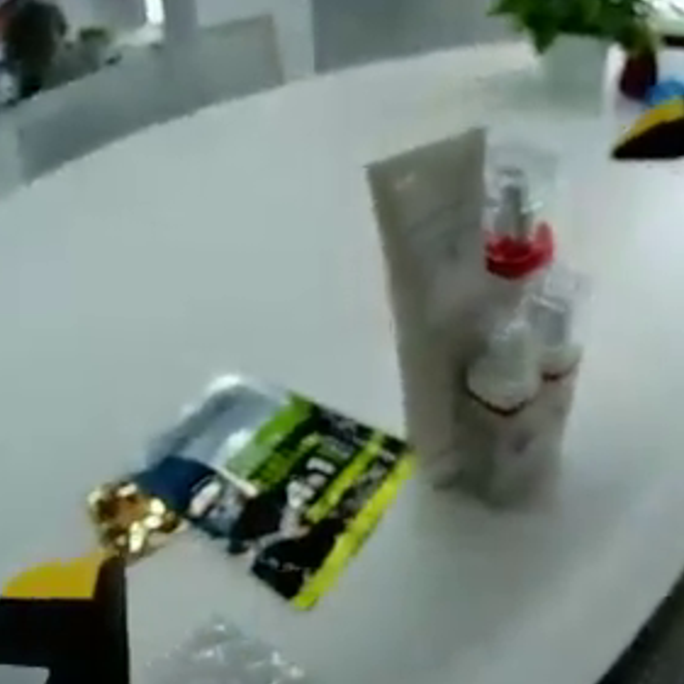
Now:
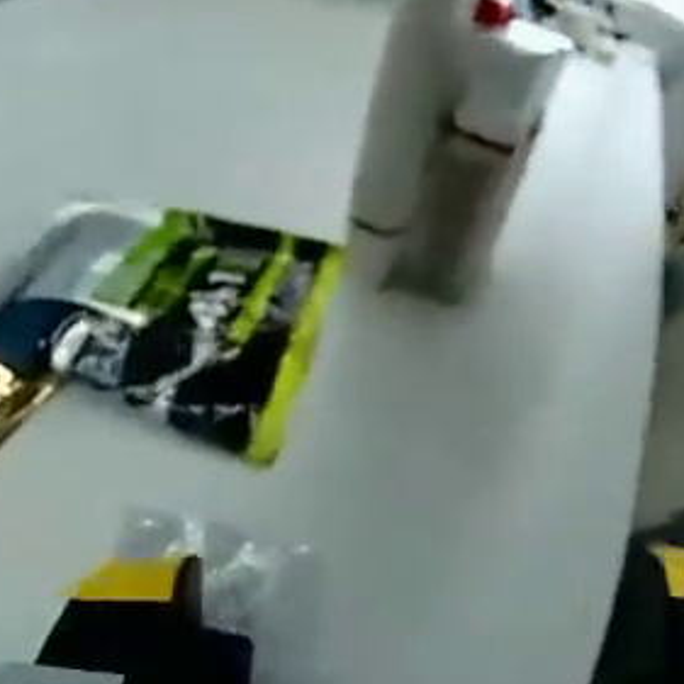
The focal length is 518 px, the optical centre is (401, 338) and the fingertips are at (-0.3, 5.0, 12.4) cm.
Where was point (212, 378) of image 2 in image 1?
[287, 546]
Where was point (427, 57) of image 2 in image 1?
[429, 337]
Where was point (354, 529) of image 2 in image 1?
[343, 667]
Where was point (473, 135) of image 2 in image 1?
[482, 400]
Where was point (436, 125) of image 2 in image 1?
[456, 385]
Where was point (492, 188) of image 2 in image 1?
[509, 434]
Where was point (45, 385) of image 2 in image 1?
[183, 521]
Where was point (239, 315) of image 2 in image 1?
[319, 500]
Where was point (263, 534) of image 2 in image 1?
[287, 653]
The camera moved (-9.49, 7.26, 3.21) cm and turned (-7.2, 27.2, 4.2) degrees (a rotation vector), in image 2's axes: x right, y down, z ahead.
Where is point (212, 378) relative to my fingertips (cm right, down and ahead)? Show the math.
In image 1: (287, 546)
Lens distortion: large, but it has little effect on this depth
With the camera's turn undone = (287, 546) rotated by (7.2, -27.2, -4.2) degrees = (6, 533)
Shift in x = 6 - 212 = -206 px
Pixels from centre = 6 - 401 = -395 px
Depth = (focal length · move right - pixels from centre · move ahead) / shift = (518 · (-9.49) - (-395) · 3.21) / (-206) = (-4915.82 - (-1267.95)) / (-206) = -3647.87 / (-206) = 17.7 cm
Right of the camera ≈ -6.8 cm
Down from the camera ≈ 1.4 cm
Offset = (right, down, depth) - fingertips = (-6.8, 1.4, 17.7) - (-0.3, 5.0, 12.4) = (-6.5, -3.6, 5.3) cm
Between the fingers? no
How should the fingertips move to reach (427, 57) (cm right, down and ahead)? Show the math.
In image 1: (429, 337)
Lens distortion: large, but it has little effect on this depth
With the camera's turn undone = (429, 337) rotated by (7.2, -27.2, -4.2) degrees = (165, 275)
Shift in x = 165 - 427 = -262 px
Pixels from centre = 165 - 401 = -236 px
Depth = (focal length · move right - pixels from centre · move ahead) / shift = (518 · (-9.49) - (-236) · 3.21) / (-262) = (-4915.82 - (-757.56)) / (-262) = -4158.26 / (-262) = 15.9 cm
Right of the camera ≈ 0.9 cm
Down from the camera ≈ -9.6 cm
Offset = (right, down, depth) - fingertips = (0.9, -9.6, 15.9) - (-0.3, 5.0, 12.4) = (1.2, -14.6, 3.5) cm
Between the fingers? no
